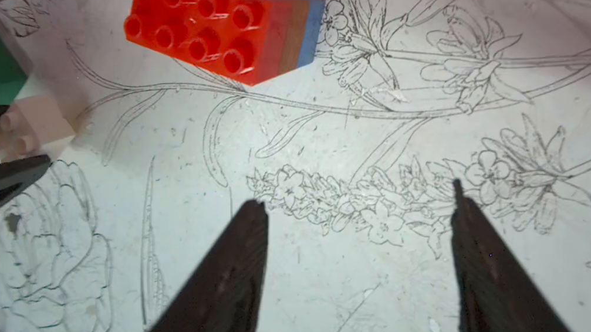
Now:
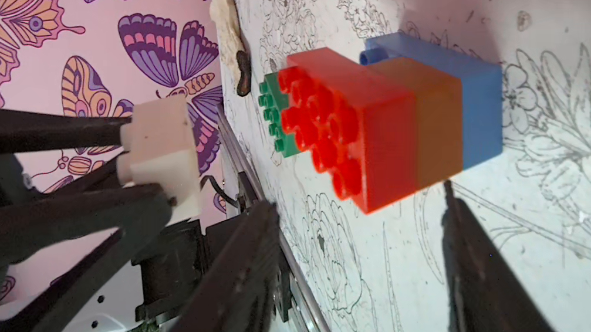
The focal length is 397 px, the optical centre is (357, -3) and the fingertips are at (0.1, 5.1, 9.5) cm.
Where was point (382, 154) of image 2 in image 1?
[267, 39]
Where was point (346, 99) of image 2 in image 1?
out of view
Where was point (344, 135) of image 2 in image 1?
[252, 23]
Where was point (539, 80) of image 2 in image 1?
[352, 9]
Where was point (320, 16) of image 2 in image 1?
out of view
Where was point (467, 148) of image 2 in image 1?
[302, 52]
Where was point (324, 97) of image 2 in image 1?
out of view
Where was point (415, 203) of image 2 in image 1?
[207, 125]
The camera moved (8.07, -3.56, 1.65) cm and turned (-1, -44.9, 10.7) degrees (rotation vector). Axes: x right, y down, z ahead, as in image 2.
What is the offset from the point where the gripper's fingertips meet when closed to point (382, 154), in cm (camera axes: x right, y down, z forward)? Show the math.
Match in image 1: (267, 39)
Lens distortion: small
Without the rotation = (267, 39) rotated by (1, 44.9, -10.7) degrees = (615, 23)
Disparity in x = 615 - 382 = 233 px
Pixels from centre = 615 - 357 = 258 px
Depth = (focal length · move right - pixels from centre · move ahead) / disparity = (397 · 8.07 - 258 · 1.65) / 233 = (3203.79 - 425.7) / 233 = 2778.09 / 233 = 11.9 cm
Right of the camera ≈ 0.8 cm
Down from the camera ≈ 4.4 cm
Offset = (right, down, depth) - fingertips = (0.8, 4.4, 11.9) - (0.1, 5.1, 9.5) = (0.7, -0.7, 2.4) cm
Between the fingers? no
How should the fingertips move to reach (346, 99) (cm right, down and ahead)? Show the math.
Match in image 1: out of view, so can't triangulate
Estimated depth ≈ 12.0 cm
Right of the camera ≈ -0.3 cm
Down from the camera ≈ 2.9 cm
Offset = (right, down, depth) - fingertips = (-0.3, 2.9, 12.0) - (0.1, 5.1, 9.5) = (-0.4, -2.2, 2.5) cm
Between the fingers? no
